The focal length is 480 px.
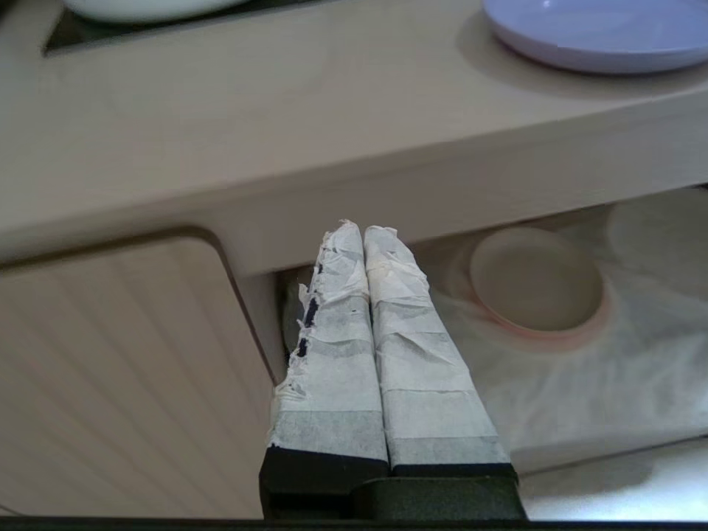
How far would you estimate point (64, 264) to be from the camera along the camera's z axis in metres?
0.33

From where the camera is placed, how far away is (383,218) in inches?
14.29

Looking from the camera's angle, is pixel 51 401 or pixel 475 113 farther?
pixel 51 401

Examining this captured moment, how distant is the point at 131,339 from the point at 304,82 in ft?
0.86

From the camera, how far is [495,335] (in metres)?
0.70

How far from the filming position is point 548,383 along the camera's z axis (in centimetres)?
69.6

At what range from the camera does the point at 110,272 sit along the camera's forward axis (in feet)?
1.12

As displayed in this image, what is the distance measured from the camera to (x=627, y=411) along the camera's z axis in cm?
74.5

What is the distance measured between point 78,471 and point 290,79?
541 mm

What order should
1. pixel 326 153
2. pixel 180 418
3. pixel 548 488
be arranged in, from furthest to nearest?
pixel 548 488 > pixel 180 418 > pixel 326 153

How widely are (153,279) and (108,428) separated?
255 millimetres

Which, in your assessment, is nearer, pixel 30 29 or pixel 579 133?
pixel 579 133

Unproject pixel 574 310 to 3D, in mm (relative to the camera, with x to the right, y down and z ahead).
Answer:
(323, 67, 727)

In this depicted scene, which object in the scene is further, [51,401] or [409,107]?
[51,401]

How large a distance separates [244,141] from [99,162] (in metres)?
0.11

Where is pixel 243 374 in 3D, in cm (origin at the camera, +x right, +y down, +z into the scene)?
(-11.0, 10.8, 46.7)

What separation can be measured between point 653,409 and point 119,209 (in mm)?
795

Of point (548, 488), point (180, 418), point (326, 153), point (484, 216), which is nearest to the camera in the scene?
point (326, 153)

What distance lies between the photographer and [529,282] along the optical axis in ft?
2.49

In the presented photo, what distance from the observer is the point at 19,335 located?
377 mm

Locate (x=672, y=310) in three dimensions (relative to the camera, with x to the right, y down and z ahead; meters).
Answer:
(0.462, 0.066, 0.725)

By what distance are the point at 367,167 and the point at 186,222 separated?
13.1cm

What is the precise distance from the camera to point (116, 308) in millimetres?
370
